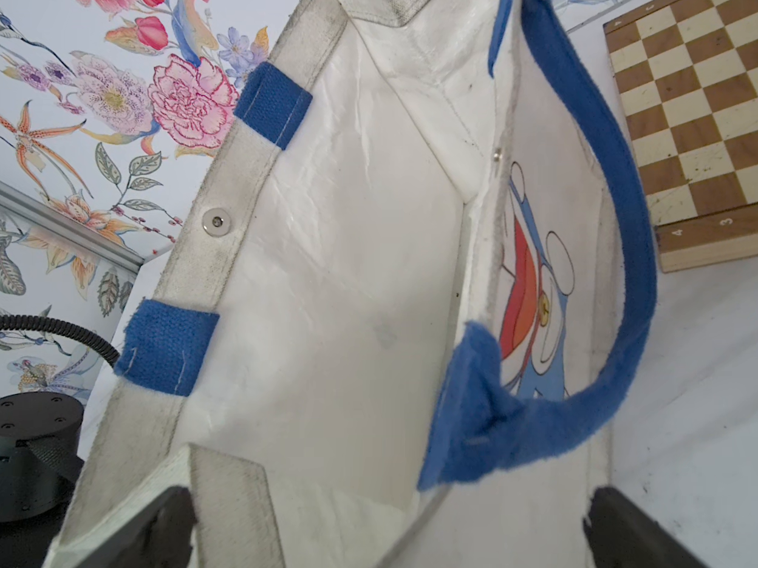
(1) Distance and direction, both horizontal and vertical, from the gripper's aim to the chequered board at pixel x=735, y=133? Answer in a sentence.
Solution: To line the gripper up with the chequered board, it should move 23.2 centimeters to the right and 4.9 centimeters up.
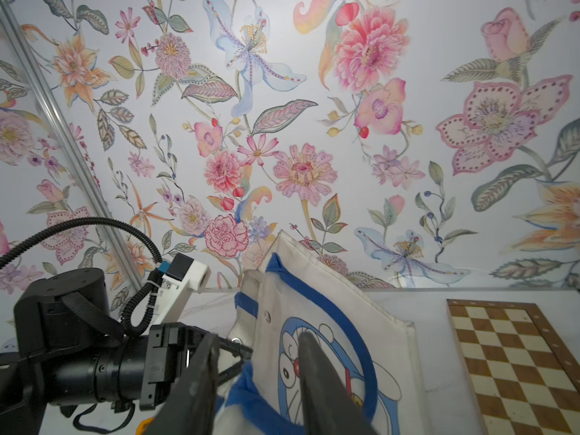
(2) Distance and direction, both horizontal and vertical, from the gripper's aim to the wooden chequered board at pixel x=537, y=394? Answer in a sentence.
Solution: To line the gripper up with the wooden chequered board, it should move 34.9 centimeters to the right and 24.3 centimeters down.
